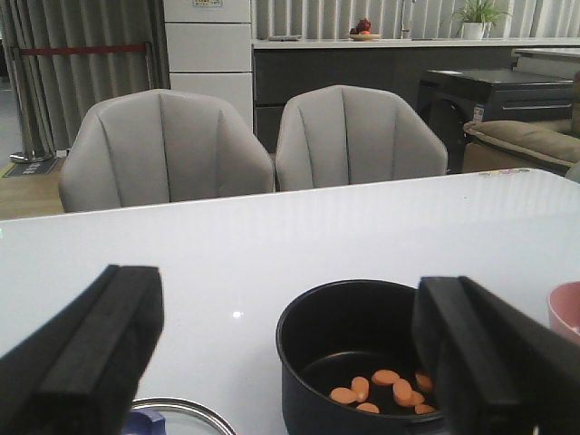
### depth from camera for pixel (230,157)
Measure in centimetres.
Its depth is about 112.5 cm.

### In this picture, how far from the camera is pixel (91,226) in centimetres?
77.0 cm from the camera.

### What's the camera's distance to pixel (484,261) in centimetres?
The depth is 66.9 cm.

